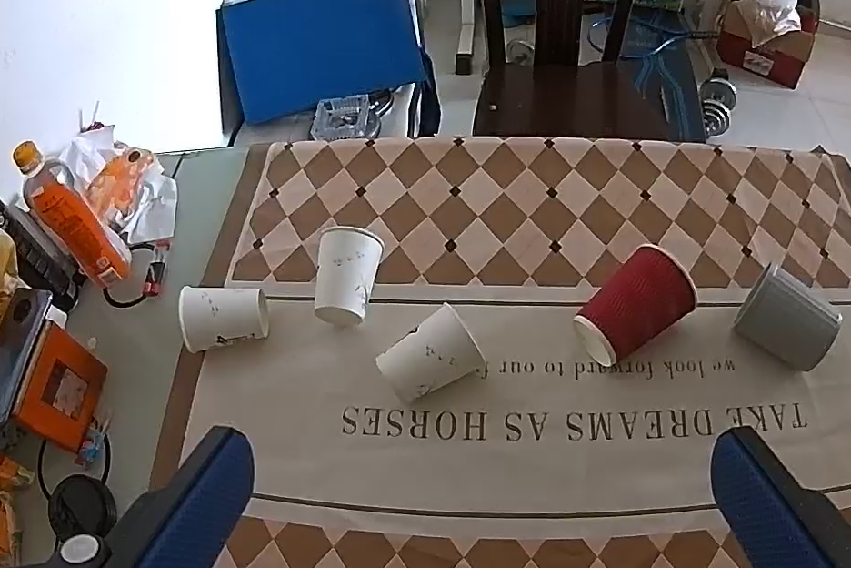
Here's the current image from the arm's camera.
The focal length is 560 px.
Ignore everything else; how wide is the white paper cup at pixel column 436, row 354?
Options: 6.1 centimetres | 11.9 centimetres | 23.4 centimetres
6.1 centimetres
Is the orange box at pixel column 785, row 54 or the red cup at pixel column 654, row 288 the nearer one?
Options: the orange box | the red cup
the red cup
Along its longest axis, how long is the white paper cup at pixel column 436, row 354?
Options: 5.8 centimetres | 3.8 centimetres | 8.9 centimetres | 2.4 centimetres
8.9 centimetres
